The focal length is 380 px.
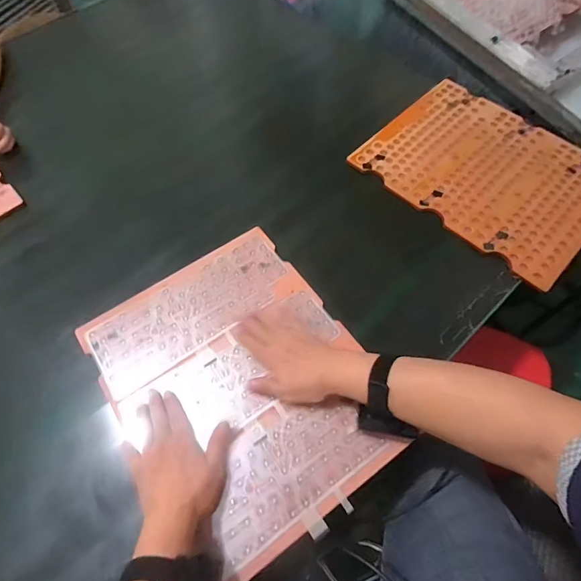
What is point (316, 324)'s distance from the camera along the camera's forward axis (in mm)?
542

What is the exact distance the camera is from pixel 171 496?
389mm

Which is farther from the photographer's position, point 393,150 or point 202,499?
point 393,150

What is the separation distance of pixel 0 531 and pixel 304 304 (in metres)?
0.462

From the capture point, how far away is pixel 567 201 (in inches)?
25.30

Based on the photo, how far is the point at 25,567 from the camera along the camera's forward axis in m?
0.404

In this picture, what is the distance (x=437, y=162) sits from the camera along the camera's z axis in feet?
2.246

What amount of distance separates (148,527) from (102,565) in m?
0.097

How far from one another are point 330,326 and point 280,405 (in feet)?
0.426

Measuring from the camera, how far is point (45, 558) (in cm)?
40.7

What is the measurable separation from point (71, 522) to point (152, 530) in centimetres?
13.6

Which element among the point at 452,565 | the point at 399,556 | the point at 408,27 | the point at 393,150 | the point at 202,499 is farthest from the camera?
the point at 408,27

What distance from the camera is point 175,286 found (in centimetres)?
56.2

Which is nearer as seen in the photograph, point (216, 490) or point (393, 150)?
point (216, 490)

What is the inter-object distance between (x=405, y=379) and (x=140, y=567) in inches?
12.11

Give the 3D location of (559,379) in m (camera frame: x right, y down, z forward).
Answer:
(0.842, 0.286, 1.226)

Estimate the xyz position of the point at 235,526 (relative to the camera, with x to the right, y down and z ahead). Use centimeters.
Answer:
(-6.3, 26.9, 42.2)

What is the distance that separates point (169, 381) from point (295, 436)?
179 mm

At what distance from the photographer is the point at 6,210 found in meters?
0.639

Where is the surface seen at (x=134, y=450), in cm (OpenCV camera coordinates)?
(-19.0, 19.4, 44.6)

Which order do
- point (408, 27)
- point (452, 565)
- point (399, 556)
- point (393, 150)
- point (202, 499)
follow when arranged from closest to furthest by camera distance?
point (202, 499) → point (452, 565) → point (399, 556) → point (393, 150) → point (408, 27)

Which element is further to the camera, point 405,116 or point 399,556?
point 405,116

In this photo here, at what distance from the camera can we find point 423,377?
14.85 inches
